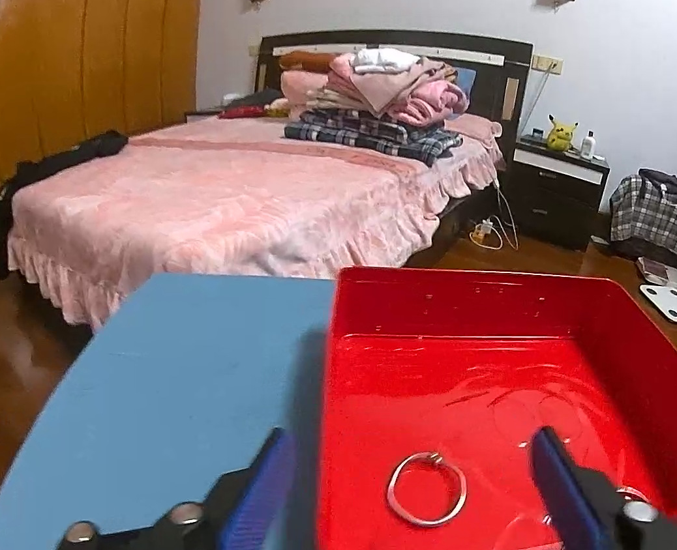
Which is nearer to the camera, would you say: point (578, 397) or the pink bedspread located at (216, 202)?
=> Point (578, 397)
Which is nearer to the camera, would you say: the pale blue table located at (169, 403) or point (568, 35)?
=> The pale blue table located at (169, 403)
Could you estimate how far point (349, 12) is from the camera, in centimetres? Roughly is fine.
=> 229 cm
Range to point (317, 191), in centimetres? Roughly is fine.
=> 90 cm
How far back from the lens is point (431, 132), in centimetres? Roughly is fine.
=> 132 cm
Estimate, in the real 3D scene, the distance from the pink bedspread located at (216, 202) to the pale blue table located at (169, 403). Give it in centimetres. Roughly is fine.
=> 59 cm
